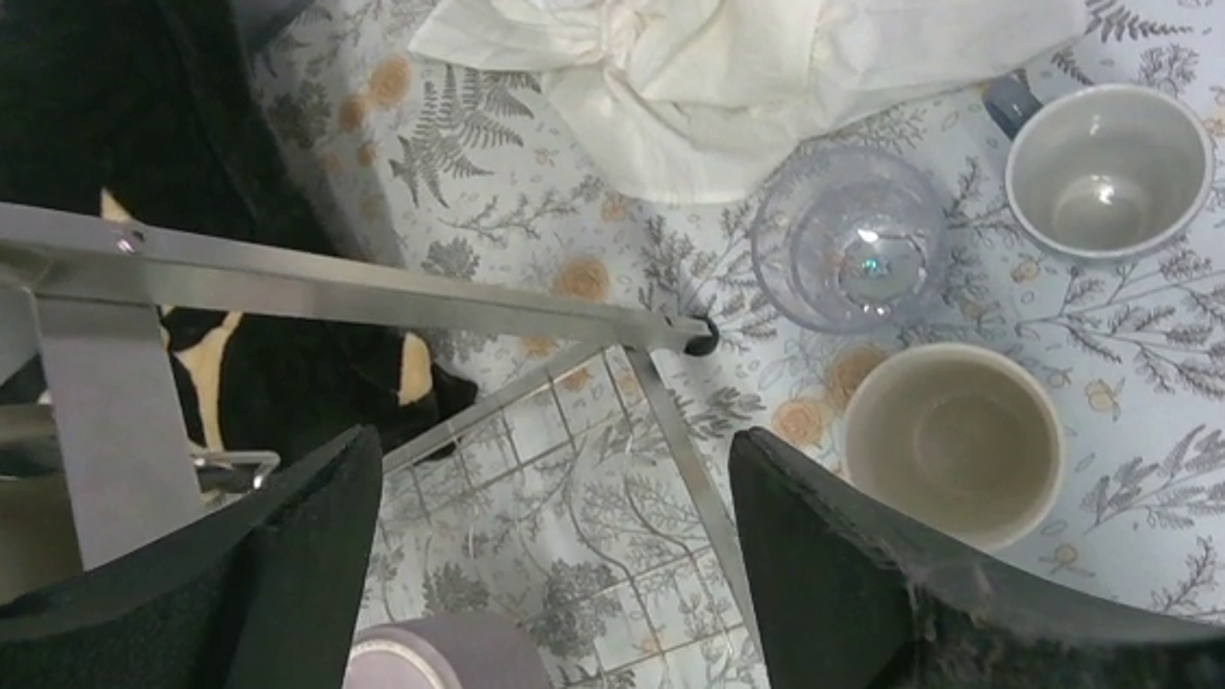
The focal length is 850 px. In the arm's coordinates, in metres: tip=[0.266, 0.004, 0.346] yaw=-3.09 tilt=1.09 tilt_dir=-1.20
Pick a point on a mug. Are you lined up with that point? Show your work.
Mug: at (954, 437)
Spot straight below the gripper: (865, 434)
Gap right in the picture ≈ 0.026 m
Gap up in the picture ≈ -0.001 m
Picture right, in the arm's axes = (cos(yaw), sin(yaw)) = (cos(-3.09), sin(-3.09)) = (-0.999, -0.052)
Picture up, in the arm's axes = (-sin(yaw), cos(yaw)) = (0.052, -0.999)
Move = gap right × picture right + gap up × picture up = 0.026 × (-0.999, -0.052) + (-0.001) × (0.052, -0.999) = (-0.026, 0.000) m
New position = tip + move = (0.266, 0.004) + (-0.026, 0.000) = (0.240, 0.004) m
Distance to move = √((-0.026)² + 0.000²) = 0.026 m
Lined up (within 0.02 m)? 0.026 ≥ 0.02, so no
